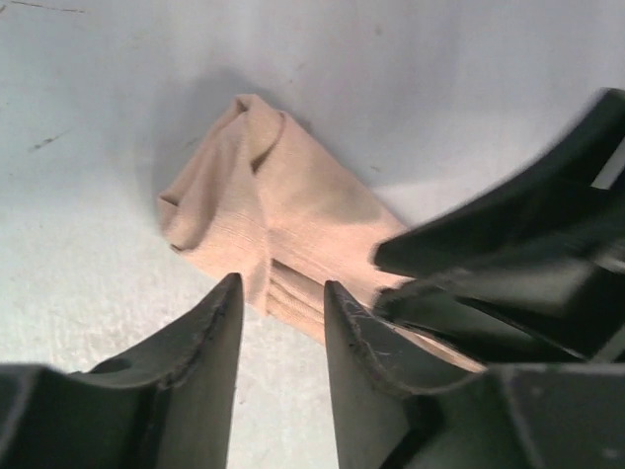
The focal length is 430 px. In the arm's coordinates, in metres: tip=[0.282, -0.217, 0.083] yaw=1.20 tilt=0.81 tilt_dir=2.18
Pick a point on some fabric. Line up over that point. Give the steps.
Fabric: at (268, 202)
Going straight down, the gripper lands at: (228, 256)
Offset right in the picture ~ 0.025 m
Offset up in the picture ~ 0.021 m
Picture right, in the arm's axes = (cos(yaw), sin(yaw)) = (cos(1.20), sin(1.20)) = (0.362, 0.932)
Picture up, in the arm's axes = (-sin(yaw), cos(yaw)) = (-0.932, 0.362)
Move = offset right * picture right + offset up * picture up = 0.025 * (0.362, 0.932) + 0.021 * (-0.932, 0.362) = (-0.011, 0.031) m
Goal = tip + move = (0.282, -0.217) + (-0.011, 0.031) = (0.271, -0.186) m
Distance to move = sqrt((-0.011)**2 + 0.031**2) = 0.033 m
Lined up before the move (within 0.02 m)? 0.033 >= 0.02, so no
